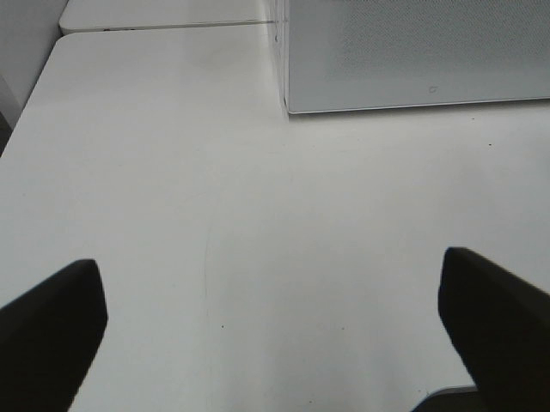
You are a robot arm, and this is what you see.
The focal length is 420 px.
Left/right offset of the microwave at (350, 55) with respect to the end effector? In millimeters, please. A rough figure will do. Leave out the unit. Use signs: + is right. +90
Ignoring left-right and up-down, how far ahead of the fingers along the gripper's axis is the microwave? In millimeters, please. A rough figure will do. Leave out the unit. 385
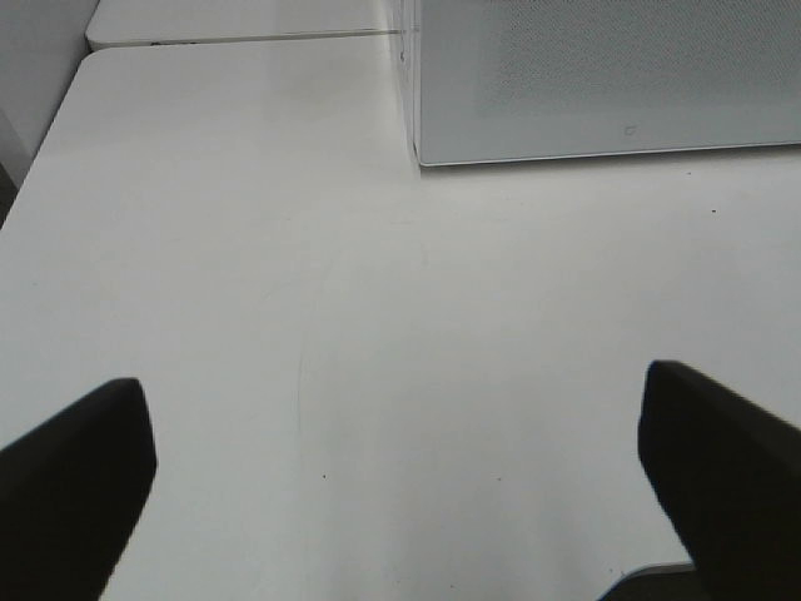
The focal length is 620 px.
Left/right offset of the microwave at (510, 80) with respect to the end effector? In millimeters, please. A rough figure will do. Leave out the unit. Count right as positive. +90
Ignoring left-right and up-down, how far ahead of the fingers along the gripper's axis is the microwave? In millimeters, please. A rough figure will do. Leave out the unit. 385
